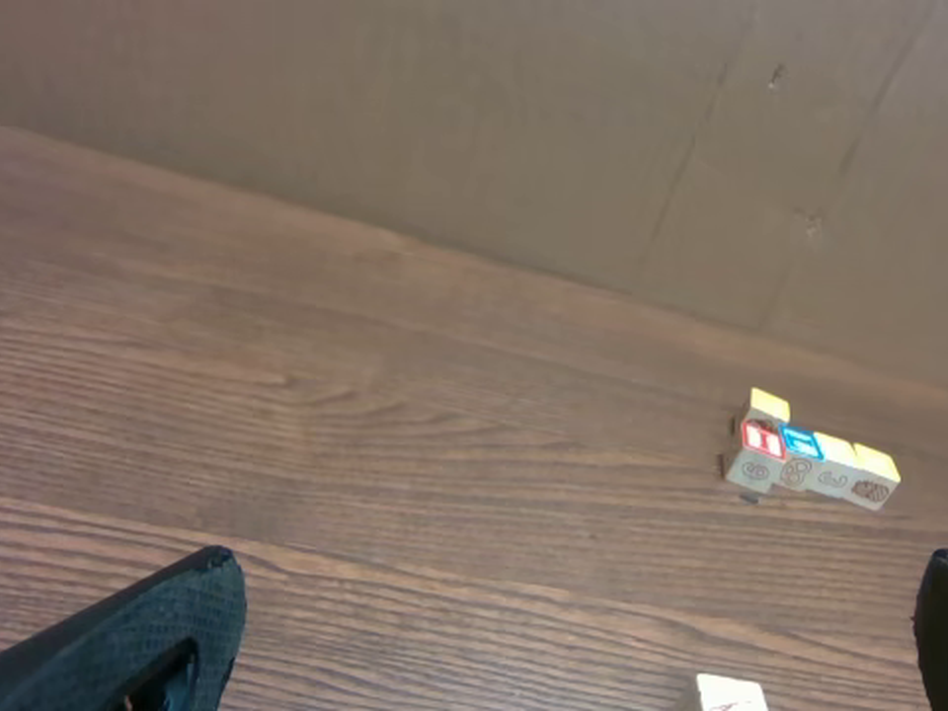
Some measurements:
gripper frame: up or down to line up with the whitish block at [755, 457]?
It's down.

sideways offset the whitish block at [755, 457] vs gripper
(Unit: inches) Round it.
5in right, approximately.

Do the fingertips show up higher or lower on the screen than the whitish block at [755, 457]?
The fingertips are lower in the picture.

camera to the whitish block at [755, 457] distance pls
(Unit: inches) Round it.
I'd say 16in.

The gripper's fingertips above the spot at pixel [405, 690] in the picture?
Yes.

